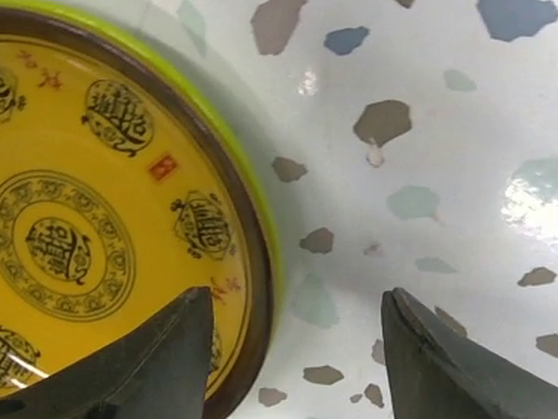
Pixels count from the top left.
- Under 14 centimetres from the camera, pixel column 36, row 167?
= Nope.
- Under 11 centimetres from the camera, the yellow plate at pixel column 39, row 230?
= Nope.
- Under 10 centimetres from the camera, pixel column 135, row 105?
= Nope.
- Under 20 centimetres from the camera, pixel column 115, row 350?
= Yep.
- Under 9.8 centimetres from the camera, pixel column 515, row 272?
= Nope.
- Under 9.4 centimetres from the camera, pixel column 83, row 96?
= Nope.
